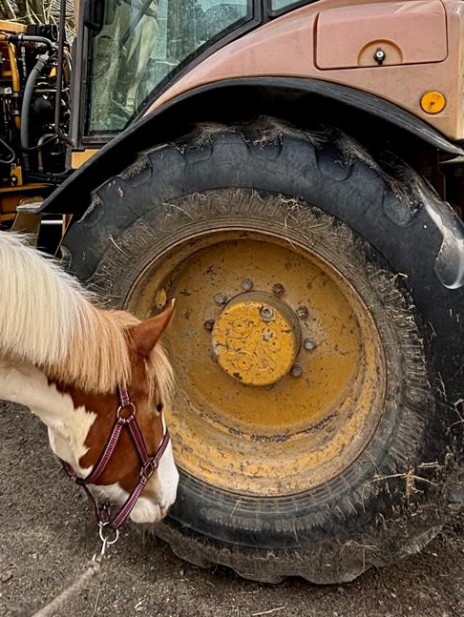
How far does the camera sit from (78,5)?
2.38 meters

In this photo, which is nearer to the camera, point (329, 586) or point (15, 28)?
point (329, 586)

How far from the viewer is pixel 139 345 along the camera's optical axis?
171 cm

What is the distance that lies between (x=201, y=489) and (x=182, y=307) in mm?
562

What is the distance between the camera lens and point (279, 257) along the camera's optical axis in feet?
6.99

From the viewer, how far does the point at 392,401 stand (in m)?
1.95

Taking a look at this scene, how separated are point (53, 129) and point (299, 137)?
1.88 meters

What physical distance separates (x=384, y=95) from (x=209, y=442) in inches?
49.1

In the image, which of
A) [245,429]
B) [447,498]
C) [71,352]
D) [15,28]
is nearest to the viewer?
[71,352]

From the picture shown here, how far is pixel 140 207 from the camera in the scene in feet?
6.31

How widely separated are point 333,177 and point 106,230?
0.71 m

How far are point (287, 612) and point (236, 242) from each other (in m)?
1.07

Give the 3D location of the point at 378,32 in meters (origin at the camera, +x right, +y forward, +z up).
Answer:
(0.43, 1.79, 0.81)

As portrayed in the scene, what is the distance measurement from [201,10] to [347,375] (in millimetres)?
1349

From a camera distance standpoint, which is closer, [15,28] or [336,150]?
[336,150]

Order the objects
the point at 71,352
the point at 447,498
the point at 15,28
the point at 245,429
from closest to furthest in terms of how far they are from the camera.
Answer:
the point at 71,352
the point at 447,498
the point at 245,429
the point at 15,28

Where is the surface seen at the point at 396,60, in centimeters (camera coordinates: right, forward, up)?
(48, 179, 72)

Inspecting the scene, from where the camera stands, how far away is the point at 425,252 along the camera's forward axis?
5.80 feet

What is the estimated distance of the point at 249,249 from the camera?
2.14 metres

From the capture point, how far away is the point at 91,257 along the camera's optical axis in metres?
2.01

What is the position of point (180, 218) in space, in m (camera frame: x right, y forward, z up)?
(-0.16, 1.93, 0.28)

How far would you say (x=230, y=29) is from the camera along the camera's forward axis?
6.89 feet
